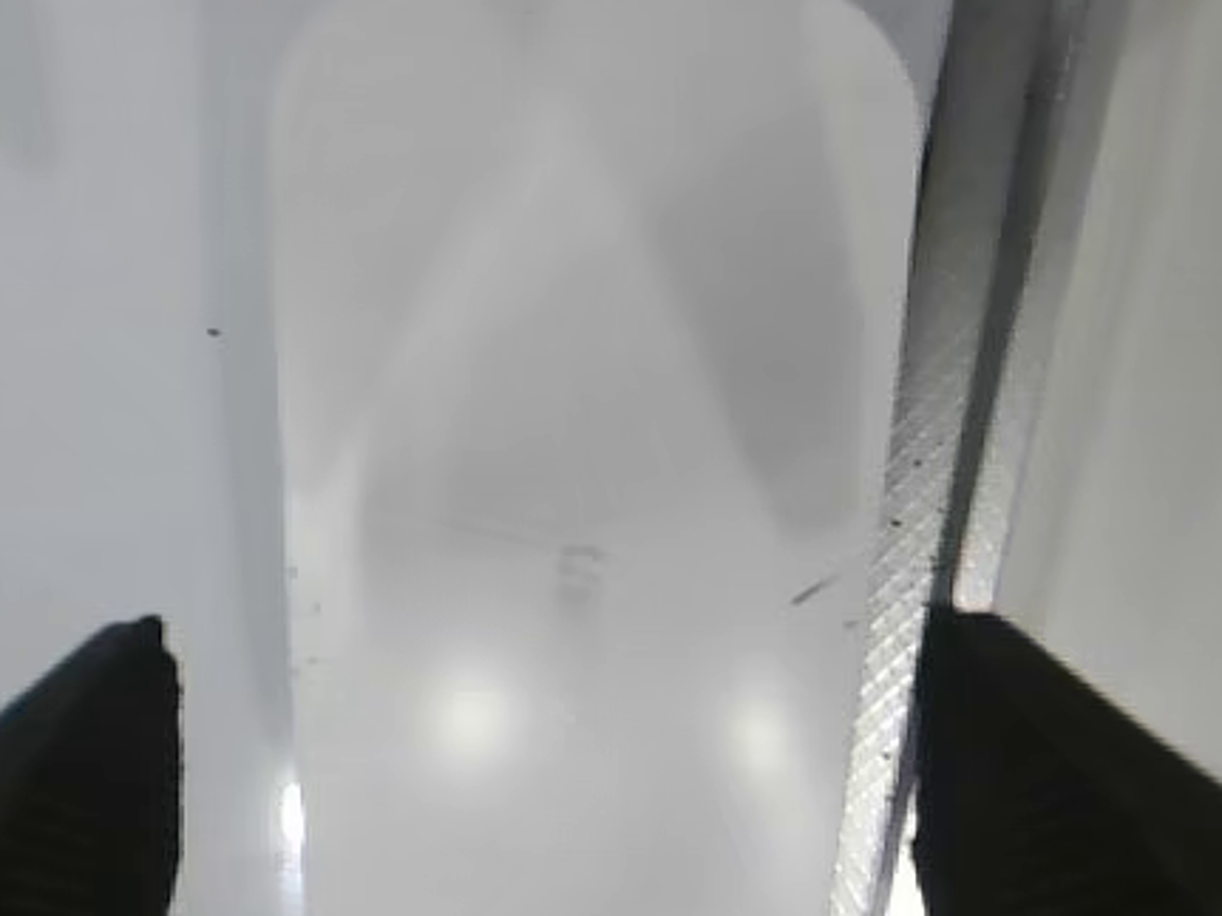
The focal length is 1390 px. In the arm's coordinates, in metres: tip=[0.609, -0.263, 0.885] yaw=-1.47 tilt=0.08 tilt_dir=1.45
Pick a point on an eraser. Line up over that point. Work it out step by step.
Eraser: pixel (593, 494)
Where the gripper would land: (551, 585)
Error right in the picture ≈ 0.004 m
Error up in the picture ≈ 0.011 m
Picture right, in the arm's axes = (cos(yaw), sin(yaw)) = (cos(-1.47), sin(-1.47)) = (0.101, -0.995)
Picture up, in the arm's axes = (-sin(yaw), cos(yaw)) = (0.995, 0.101)
Move = error right × picture right + error up × picture up = 0.004 × (0.101, -0.995) + 0.011 × (0.995, 0.101) = (0.011, -0.003) m
Target = tip + move = (0.609, -0.263) + (0.011, -0.003) = (0.620, -0.266) m
Length of the move = √(0.011² + (-0.003)²) = 0.011 m
Lined up already (within 0.02 m)? 0.011 < 0.02, so yes
